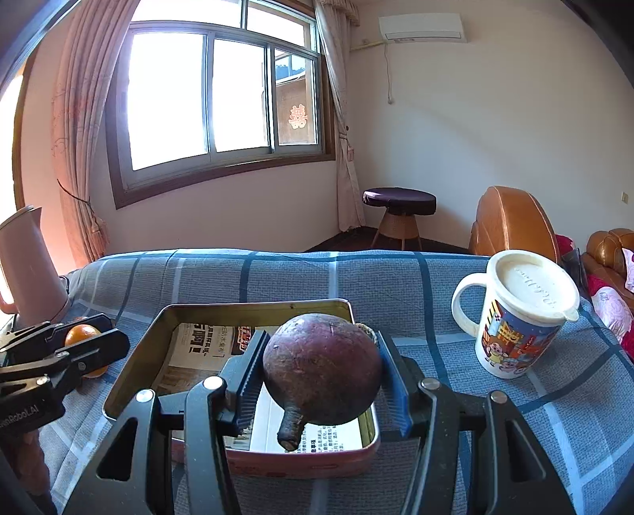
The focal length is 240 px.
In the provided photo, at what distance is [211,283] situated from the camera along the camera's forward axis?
286mm

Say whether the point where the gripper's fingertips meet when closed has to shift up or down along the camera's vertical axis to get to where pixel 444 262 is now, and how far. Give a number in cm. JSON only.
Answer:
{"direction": "up", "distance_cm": 4.9}

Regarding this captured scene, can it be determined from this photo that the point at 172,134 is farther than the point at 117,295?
Yes

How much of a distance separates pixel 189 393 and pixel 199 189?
4.502ft

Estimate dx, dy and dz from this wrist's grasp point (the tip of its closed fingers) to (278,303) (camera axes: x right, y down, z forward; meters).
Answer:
(-0.041, -0.007, 0.104)

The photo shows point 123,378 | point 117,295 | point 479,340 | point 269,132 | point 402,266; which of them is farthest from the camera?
point 269,132

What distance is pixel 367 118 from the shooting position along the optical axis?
79.96 inches

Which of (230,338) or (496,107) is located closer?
(230,338)

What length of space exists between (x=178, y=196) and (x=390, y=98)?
2.030 m

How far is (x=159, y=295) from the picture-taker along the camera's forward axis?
0.946 feet

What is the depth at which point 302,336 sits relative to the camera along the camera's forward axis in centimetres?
9.1

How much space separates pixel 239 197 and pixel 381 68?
74.10 inches

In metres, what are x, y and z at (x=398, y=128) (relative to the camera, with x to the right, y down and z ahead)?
(0.751, -1.363, 1.925)

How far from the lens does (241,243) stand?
1.531 metres

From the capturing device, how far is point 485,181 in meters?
1.676

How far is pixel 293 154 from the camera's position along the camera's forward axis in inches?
68.74

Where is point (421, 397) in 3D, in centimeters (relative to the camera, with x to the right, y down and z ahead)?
(3.5, 4.3, 7.1)

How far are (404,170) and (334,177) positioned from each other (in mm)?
685

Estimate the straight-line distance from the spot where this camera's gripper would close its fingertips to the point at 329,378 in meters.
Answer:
0.049

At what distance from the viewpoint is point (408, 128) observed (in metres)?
1.876

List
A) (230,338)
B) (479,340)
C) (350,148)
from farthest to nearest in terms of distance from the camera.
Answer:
(350,148) → (230,338) → (479,340)

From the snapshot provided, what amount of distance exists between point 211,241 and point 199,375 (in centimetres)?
128.1

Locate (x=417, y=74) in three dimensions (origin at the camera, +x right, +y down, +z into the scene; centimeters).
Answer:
(89.7, -182.8, 154.0)

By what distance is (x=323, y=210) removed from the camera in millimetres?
2177

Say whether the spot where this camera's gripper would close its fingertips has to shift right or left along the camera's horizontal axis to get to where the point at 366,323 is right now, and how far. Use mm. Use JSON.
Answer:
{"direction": "right", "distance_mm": 49}

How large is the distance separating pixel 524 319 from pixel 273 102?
1.881 meters

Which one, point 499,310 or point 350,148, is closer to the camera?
point 499,310
